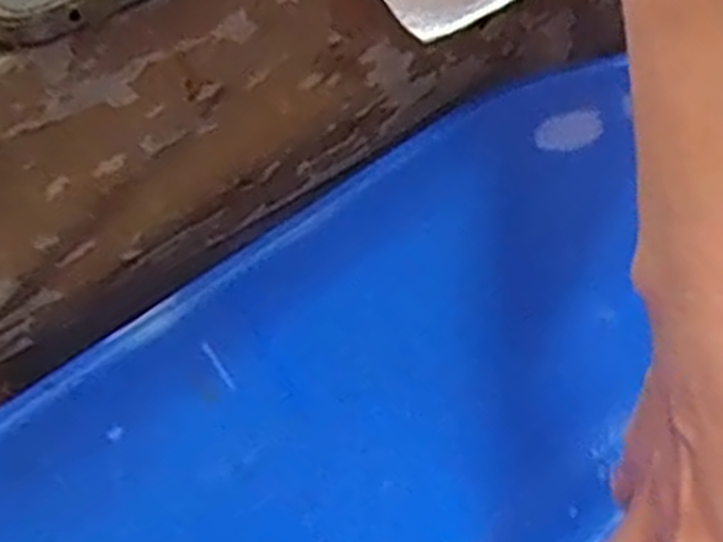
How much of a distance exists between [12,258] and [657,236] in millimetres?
212

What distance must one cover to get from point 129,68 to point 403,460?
0.597 feet

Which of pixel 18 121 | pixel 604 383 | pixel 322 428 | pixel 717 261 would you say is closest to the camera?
pixel 717 261

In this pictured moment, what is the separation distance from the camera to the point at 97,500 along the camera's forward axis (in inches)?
14.08

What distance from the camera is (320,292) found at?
39.5cm

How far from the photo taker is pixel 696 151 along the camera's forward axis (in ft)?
0.897

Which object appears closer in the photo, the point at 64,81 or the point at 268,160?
the point at 64,81

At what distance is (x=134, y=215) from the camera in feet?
1.252

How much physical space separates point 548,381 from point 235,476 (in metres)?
0.148

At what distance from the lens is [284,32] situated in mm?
394

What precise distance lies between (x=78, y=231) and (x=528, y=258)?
0.600 feet

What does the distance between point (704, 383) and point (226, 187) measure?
0.202m

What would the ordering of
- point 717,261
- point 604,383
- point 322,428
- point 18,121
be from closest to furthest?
1. point 717,261
2. point 18,121
3. point 322,428
4. point 604,383

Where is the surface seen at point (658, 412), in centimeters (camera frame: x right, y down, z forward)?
(9.3, 4.5, 30.3)

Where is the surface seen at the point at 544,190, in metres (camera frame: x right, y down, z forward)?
(0.082, -0.036, 0.442)

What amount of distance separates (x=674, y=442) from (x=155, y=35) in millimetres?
222

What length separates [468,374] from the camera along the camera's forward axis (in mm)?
434

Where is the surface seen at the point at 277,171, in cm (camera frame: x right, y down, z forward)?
(-3.1, -3.9, 41.2)

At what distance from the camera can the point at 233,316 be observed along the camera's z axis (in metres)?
0.375

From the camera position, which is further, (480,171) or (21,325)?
(480,171)

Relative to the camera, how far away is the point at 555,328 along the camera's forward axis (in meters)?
0.452

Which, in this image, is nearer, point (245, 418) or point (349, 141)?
point (245, 418)

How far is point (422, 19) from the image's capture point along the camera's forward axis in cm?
39.1
